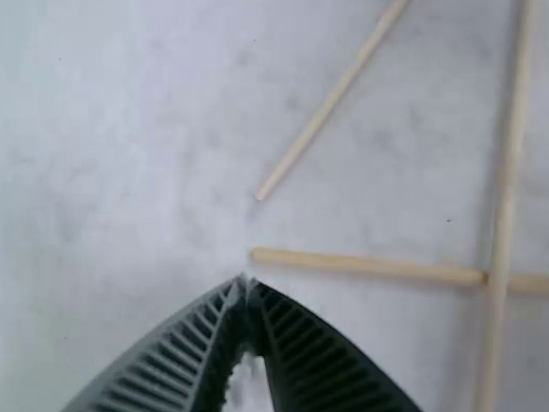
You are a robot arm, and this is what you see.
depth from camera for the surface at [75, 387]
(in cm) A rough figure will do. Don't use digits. fifteen centimetres
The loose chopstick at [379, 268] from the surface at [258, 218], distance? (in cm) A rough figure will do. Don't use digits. four centimetres
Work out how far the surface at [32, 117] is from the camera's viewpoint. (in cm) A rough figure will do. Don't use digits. seventeen centimetres
